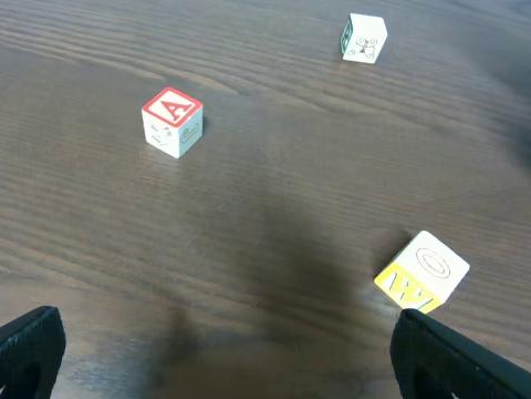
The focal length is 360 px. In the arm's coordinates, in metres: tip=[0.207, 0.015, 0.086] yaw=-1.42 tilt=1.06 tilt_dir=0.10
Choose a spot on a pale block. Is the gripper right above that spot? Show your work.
Pale block: at (363, 38)
Where the gripper would land: (205, 382)
Offset right in the picture ≈ 0.125 m
Offset up in the picture ≈ 0.266 m
Picture right, in the arm's axes = (cos(yaw), sin(yaw)) = (cos(-1.42), sin(-1.42)) = (0.150, -0.989)
Picture up, in the arm's axes = (-sin(yaw), cos(yaw)) = (0.989, 0.150)
Move = offset right · picture right + offset up · picture up = 0.125 · (0.150, -0.989) + 0.266 · (0.989, 0.150) = (0.282, -0.084) m
Target = tip + move = (0.207, 0.015) + (0.282, -0.084) = (0.489, -0.069) m
Distance to move = √(0.282² + (-0.084)²) = 0.294 m
Lined up (within 0.02 m)? 0.294 ≥ 0.02, so no
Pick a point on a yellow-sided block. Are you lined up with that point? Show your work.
Yellow-sided block: at (395, 282)
Where the gripper would land: (205, 382)
Offset right in the picture ≈ 0.100 m
Offset up in the picture ≈ 0.048 m
Picture right, in the arm's axes = (cos(yaw), sin(yaw)) = (cos(-1.42), sin(-1.42)) = (0.150, -0.989)
Picture up, in the arm's axes = (-sin(yaw), cos(yaw)) = (0.989, 0.150)
Move = offset right · picture right + offset up · picture up = 0.100 · (0.150, -0.989) + 0.048 · (0.989, 0.150) = (0.062, -0.092) m
Target = tip + move = (0.207, 0.015) + (0.062, -0.092) = (0.269, -0.077) m
Distance to move = √(0.062² + (-0.092)²) = 0.111 m
Lined up (within 0.02 m)? 0.111 ≥ 0.02, so no
